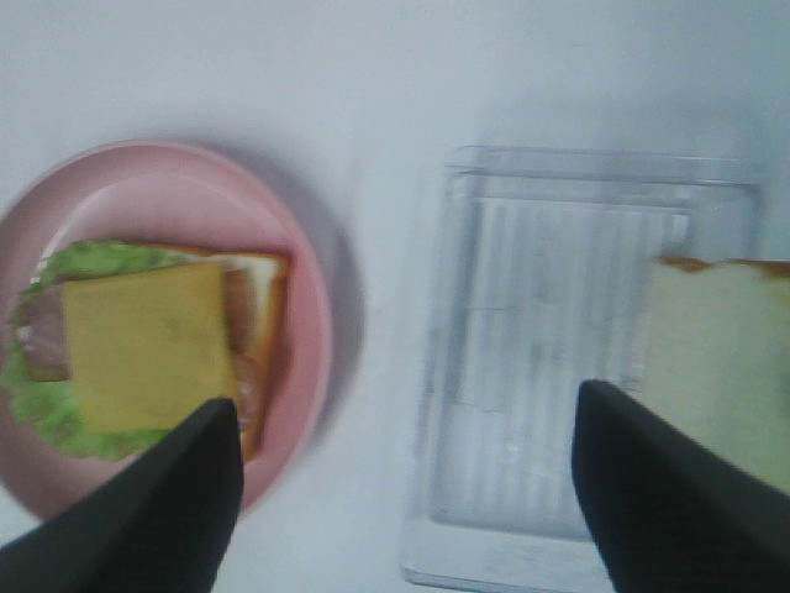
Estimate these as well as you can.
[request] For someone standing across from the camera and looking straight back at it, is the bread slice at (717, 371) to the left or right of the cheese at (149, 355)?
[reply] left
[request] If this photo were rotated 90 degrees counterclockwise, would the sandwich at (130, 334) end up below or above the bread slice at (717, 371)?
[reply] below
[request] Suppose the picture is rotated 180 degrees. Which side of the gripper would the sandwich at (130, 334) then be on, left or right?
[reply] right
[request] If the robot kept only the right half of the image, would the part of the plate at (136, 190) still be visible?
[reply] no
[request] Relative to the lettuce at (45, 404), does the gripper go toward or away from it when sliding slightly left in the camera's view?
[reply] toward
